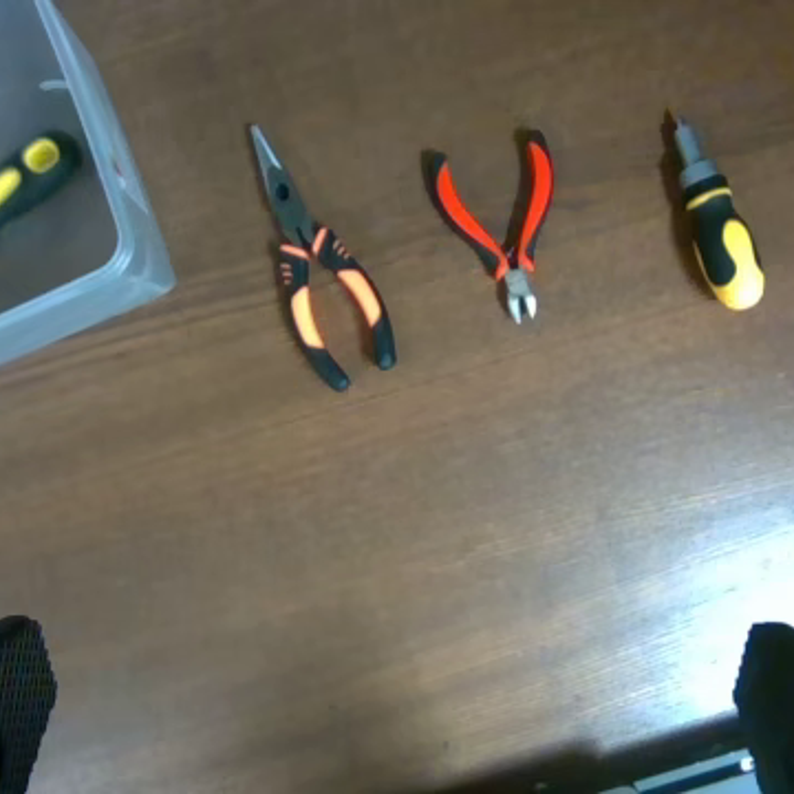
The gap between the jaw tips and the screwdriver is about 14.8 inches.
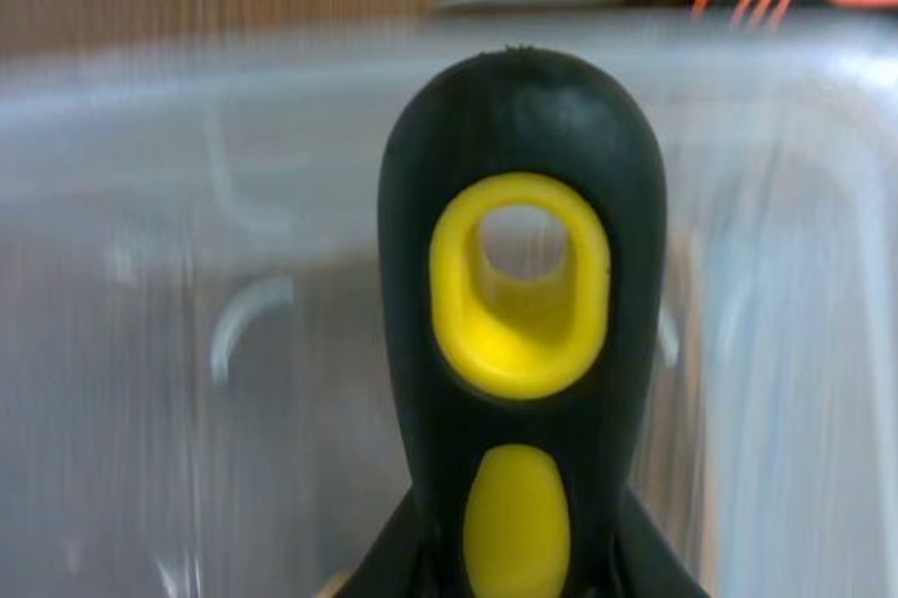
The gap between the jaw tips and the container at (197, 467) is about 5.5 inches.
